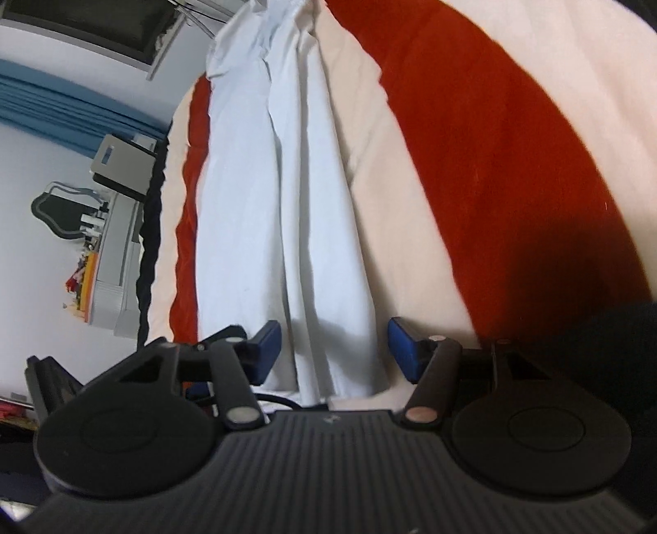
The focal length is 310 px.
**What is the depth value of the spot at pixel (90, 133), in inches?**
Depth: 56.1in.

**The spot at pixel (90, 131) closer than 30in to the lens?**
no

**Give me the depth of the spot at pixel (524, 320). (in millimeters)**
Looks like 110mm.

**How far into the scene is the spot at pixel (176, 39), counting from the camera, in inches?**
The camera is 49.2in from the spot at pixel (176, 39).

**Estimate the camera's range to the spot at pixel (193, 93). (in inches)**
24.9in.

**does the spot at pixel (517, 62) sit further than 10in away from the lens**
no

